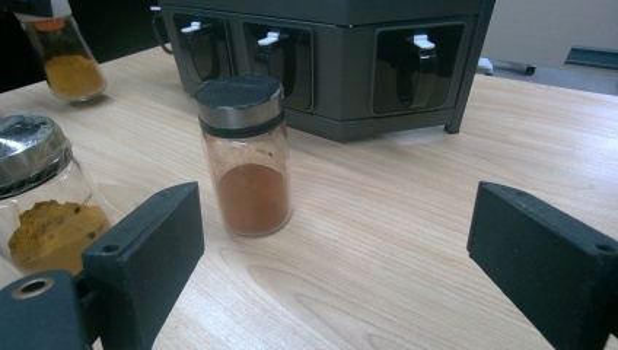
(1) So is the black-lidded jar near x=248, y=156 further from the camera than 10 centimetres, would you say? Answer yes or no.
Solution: Yes.
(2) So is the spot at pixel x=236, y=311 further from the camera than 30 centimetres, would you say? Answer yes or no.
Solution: No.
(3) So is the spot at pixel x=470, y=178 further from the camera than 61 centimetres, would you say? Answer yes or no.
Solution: No.
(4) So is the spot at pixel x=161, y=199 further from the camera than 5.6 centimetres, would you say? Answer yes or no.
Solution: Yes.
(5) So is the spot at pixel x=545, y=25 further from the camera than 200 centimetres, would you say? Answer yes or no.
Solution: No.
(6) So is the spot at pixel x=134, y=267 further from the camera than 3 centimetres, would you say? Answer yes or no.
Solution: Yes.
